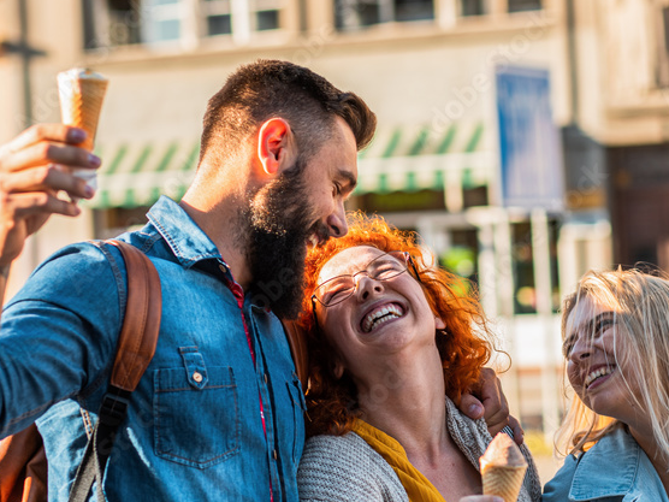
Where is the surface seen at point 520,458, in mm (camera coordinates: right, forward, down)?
(318, 2079, 354)

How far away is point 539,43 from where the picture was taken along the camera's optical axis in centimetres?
1820

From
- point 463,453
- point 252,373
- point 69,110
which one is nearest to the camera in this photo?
point 69,110

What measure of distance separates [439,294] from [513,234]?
1540 cm

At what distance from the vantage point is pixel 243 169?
2438 mm

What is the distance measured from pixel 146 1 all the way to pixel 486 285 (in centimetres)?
720

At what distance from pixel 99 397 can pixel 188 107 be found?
57.6 feet

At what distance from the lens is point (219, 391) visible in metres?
2.23

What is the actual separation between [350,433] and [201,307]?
1.74 ft

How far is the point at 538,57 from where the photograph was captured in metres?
18.2

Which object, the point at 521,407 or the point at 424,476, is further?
the point at 521,407

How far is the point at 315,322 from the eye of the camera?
281cm

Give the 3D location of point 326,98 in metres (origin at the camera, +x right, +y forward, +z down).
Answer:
(-0.02, 2.51, -0.31)

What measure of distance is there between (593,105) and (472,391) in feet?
50.7

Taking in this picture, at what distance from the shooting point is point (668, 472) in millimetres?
2647

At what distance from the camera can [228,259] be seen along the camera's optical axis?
240cm

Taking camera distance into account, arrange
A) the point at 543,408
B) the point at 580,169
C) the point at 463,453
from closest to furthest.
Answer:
the point at 463,453
the point at 543,408
the point at 580,169

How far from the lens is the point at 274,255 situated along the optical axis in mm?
2414

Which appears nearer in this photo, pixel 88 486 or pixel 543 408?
pixel 88 486

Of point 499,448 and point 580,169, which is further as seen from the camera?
point 580,169

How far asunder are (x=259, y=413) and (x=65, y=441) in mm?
351

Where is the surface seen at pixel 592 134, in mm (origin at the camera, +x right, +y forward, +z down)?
(3785, 17844, -1713)

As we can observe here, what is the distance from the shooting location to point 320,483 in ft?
8.05
